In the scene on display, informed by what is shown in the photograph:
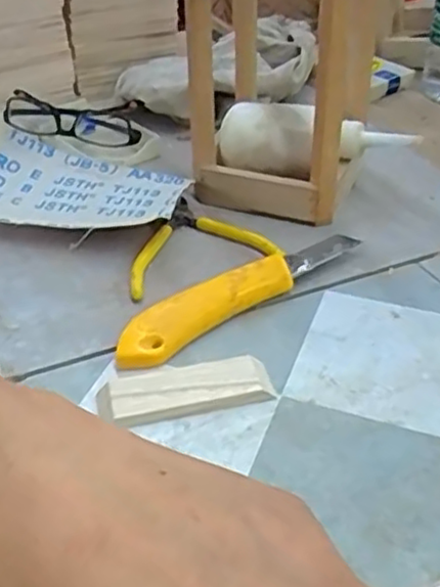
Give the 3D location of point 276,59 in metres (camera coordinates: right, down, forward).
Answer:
(0.061, -0.250, 0.728)

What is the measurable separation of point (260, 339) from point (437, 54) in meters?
0.44

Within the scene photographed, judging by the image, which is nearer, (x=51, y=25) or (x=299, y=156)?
(x=299, y=156)

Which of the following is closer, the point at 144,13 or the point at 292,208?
the point at 292,208

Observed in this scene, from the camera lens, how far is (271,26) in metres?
0.80

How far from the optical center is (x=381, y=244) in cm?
52.1

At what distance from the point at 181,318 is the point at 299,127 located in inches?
7.88

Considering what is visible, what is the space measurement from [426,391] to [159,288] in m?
0.18

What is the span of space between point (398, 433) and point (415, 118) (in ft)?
1.39

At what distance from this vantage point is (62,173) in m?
0.56

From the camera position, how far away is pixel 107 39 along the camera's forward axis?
76.1 centimetres

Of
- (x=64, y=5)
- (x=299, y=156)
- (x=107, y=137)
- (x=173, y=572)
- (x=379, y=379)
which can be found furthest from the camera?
(x=64, y=5)

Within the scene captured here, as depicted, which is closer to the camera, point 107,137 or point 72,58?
point 107,137

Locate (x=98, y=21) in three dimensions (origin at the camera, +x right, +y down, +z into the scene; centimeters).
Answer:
(-13.5, -30.2, 74.8)

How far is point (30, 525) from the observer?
0.18m

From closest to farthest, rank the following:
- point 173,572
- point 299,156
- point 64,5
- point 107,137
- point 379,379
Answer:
point 173,572 → point 379,379 → point 299,156 → point 107,137 → point 64,5

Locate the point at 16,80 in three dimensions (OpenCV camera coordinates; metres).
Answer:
(-0.219, -0.230, 0.730)

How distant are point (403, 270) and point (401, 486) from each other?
0.603 feet

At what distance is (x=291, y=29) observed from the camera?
77.1 cm

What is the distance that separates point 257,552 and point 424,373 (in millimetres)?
243

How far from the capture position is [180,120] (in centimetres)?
66.5

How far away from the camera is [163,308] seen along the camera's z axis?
0.44 metres

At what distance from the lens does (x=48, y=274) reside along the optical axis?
500 mm
